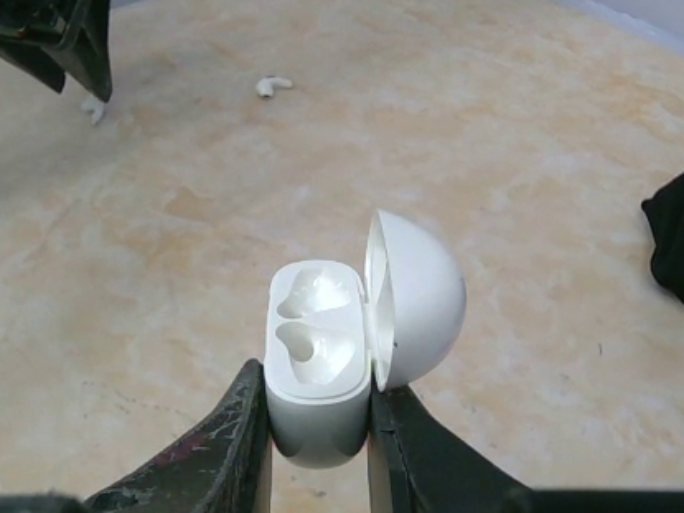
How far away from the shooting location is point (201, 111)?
1.734 feet

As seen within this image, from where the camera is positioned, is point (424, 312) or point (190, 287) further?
point (190, 287)

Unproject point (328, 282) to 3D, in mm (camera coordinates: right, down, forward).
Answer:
(-3, 6, 143)

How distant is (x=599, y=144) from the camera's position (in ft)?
1.618

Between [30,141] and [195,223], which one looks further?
[30,141]

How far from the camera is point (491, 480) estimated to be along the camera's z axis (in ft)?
0.262

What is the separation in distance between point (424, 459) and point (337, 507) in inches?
8.65

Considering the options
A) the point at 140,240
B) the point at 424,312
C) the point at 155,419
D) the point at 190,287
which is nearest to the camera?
the point at 424,312

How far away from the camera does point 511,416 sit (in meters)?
0.323

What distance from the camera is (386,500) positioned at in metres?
0.093

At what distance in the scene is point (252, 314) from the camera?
374 mm

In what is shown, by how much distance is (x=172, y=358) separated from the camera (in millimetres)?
351

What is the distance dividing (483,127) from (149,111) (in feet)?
0.879

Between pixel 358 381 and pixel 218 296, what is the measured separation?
276mm

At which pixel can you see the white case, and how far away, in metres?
(315, 332), 0.129 metres

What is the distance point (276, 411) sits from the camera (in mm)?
119

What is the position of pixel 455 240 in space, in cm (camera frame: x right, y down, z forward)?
(7.3, -1.0, 41.7)

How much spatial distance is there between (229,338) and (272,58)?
1.056ft
